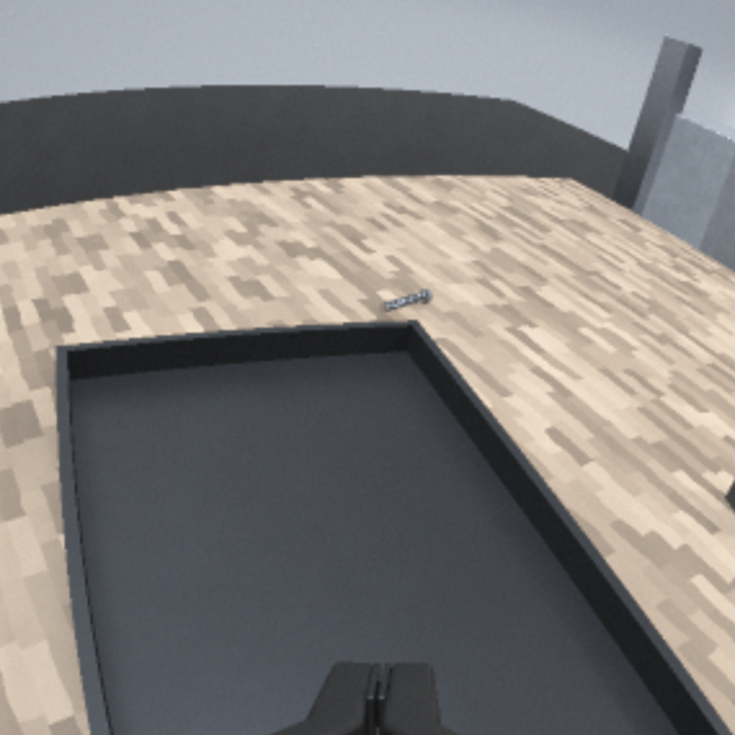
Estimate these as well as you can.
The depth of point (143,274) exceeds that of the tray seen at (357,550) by 16.8 centimeters.
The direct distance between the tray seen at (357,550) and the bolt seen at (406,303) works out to 20.1 centimeters.
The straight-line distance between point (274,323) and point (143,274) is 9.6 centimeters.
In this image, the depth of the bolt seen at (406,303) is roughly 42.3 centimeters.
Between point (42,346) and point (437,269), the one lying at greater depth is point (437,269).
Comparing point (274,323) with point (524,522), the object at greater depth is point (274,323).
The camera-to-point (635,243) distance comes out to 63.4 centimeters.
